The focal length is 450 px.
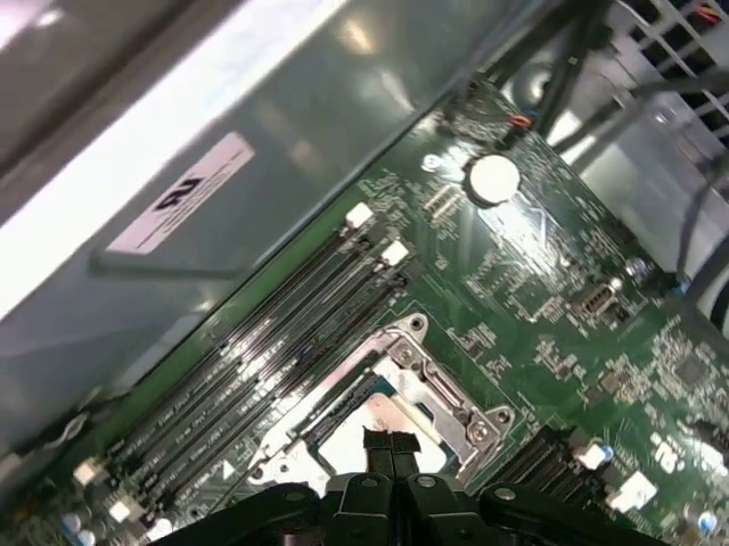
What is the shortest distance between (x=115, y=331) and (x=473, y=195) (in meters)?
0.147

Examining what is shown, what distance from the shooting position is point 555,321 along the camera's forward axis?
0.657 feet

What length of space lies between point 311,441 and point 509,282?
4.34 inches

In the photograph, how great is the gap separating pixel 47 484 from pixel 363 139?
19.9cm

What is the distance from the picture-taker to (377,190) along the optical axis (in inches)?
7.79

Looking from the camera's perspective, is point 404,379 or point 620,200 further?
point 620,200

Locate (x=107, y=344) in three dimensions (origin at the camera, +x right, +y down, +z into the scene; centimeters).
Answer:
(-7.4, 1.9, 13.0)

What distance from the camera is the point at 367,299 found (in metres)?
0.196

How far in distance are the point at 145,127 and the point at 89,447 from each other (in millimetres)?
199

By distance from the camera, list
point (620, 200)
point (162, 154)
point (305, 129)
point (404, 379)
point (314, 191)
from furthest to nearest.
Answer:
point (620, 200)
point (404, 379)
point (314, 191)
point (305, 129)
point (162, 154)

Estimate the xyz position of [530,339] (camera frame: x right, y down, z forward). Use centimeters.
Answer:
(7.4, 2.7, 20.0)

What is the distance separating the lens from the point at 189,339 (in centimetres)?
19.5

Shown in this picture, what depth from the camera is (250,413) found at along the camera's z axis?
0.642ft

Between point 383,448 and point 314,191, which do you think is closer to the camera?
point 383,448

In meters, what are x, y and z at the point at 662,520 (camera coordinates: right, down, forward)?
(0.135, 0.109, 0.202)

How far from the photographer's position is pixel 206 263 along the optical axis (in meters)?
0.133

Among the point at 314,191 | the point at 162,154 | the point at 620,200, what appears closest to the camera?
the point at 162,154

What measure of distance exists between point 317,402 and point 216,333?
0.172 ft

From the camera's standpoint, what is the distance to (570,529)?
9.4 centimetres

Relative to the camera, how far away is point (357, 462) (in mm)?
190

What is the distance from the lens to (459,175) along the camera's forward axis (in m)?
0.199

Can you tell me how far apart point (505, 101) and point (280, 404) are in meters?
0.166
